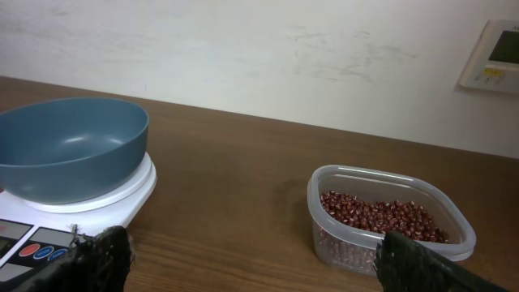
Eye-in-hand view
Taking leftward in the camera view as positive, is the sideways position of the red round button seen at x=29, y=250 minus that of the gripper negative or positive? -> positive
Relative to the bowl seen at x=73, y=139, is steering to the right a move toward or away from it? -> away from
If a printed copy of the photo were rotated by 180 degrees once, where would the red round button seen at x=29, y=250 be, left or right? -> right
